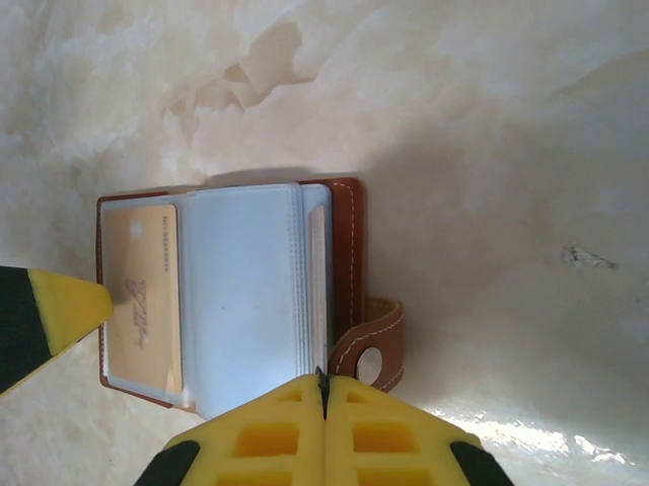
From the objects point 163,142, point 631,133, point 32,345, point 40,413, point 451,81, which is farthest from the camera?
point 40,413

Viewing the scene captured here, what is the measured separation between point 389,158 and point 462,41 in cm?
4.0

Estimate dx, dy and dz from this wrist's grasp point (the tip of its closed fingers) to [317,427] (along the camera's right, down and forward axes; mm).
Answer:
(-2, -5, -26)

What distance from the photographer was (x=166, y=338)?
0.569ft

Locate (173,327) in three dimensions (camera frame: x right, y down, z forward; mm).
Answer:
(-65, 34, 170)

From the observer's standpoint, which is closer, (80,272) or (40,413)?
(80,272)

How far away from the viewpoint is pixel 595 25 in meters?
0.10

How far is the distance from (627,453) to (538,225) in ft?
0.21

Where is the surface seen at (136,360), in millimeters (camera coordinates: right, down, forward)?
(-89, 54, 187)

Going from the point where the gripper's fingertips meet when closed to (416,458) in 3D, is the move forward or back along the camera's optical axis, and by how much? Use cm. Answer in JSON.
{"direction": "back", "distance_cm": 3.5}

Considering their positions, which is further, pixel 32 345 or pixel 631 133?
pixel 32 345

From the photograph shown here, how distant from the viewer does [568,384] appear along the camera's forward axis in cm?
10.8

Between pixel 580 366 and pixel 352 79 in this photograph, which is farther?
pixel 352 79

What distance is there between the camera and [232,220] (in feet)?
0.49

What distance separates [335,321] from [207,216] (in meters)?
0.07

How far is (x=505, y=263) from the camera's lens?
0.12 metres

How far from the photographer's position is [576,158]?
104mm

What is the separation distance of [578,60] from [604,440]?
100mm

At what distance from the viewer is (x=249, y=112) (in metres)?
0.16

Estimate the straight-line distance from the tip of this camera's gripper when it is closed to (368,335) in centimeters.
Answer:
2.6

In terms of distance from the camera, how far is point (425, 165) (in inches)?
4.94

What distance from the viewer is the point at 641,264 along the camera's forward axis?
0.322ft

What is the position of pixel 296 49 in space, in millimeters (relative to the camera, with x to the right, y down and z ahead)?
(-10, -74, 148)

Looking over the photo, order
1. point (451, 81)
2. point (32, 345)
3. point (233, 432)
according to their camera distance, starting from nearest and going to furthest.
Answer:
point (233, 432) → point (451, 81) → point (32, 345)

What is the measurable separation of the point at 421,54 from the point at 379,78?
0.01 metres

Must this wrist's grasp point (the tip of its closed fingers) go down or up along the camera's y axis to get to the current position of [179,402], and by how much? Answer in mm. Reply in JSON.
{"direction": "down", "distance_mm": 31}

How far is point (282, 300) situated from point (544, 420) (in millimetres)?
87
